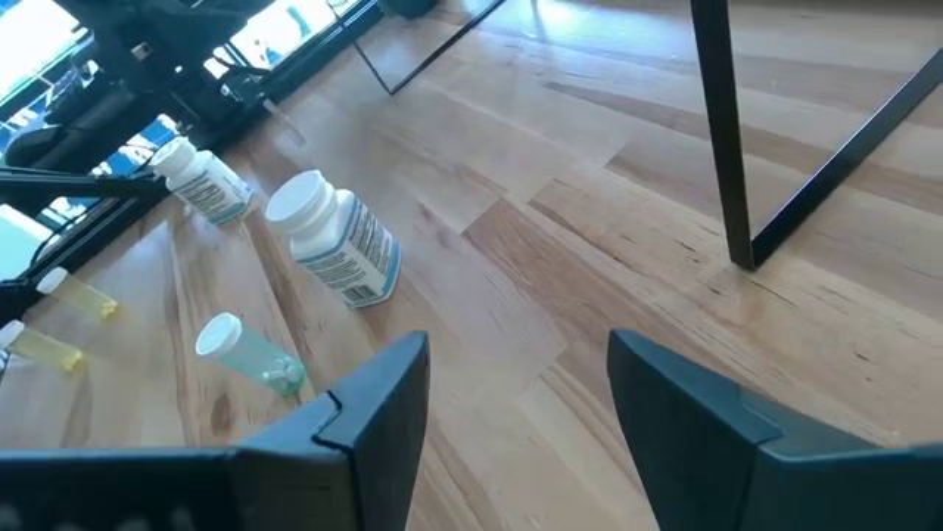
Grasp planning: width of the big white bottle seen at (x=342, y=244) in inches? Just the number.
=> 2.0
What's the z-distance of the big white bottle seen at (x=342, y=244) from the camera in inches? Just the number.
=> 10.9
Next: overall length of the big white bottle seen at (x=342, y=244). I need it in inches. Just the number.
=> 3.7
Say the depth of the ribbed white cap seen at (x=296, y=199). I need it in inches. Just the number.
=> 10.6
